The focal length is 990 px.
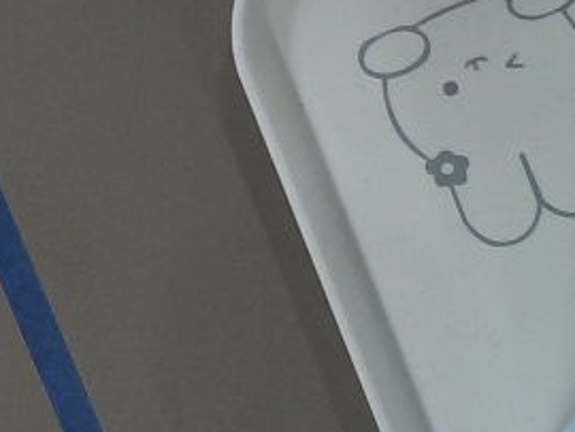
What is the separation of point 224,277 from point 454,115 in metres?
0.074

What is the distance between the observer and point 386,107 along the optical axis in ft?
0.838

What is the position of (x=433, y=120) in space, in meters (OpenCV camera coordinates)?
(0.038, -0.025, 0.254)

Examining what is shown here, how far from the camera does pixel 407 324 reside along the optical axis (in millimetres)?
259

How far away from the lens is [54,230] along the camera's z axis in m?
0.269

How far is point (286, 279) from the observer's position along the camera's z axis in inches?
10.38

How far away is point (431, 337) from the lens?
25.9 centimetres

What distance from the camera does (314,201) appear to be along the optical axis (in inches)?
10.06

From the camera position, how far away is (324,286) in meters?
0.249

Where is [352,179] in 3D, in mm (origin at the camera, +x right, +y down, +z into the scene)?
(17, -9, 258)

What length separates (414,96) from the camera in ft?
0.835

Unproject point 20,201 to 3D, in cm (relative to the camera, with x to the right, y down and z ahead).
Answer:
(-7.2, -0.4, 26.9)

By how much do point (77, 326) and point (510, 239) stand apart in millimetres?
117

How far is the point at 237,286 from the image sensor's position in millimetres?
265

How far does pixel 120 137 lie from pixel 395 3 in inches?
3.19

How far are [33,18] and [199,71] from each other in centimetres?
4.7

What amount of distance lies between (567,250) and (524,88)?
1.69 inches

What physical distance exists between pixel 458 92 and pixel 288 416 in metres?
0.096
